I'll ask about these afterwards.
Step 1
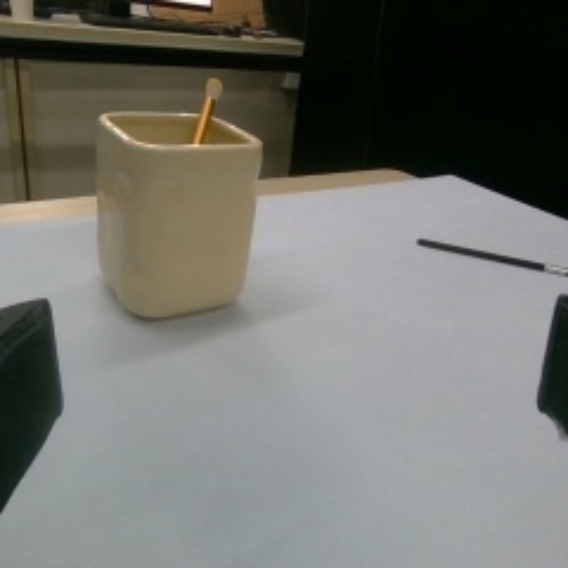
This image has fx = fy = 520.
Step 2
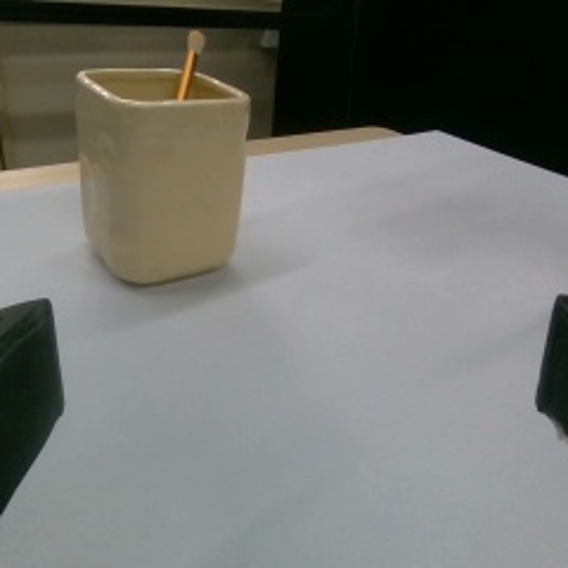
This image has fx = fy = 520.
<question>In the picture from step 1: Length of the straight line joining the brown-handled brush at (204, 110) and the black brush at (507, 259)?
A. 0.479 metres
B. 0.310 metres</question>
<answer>B</answer>
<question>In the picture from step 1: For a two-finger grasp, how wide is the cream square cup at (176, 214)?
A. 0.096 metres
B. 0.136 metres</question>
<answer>A</answer>
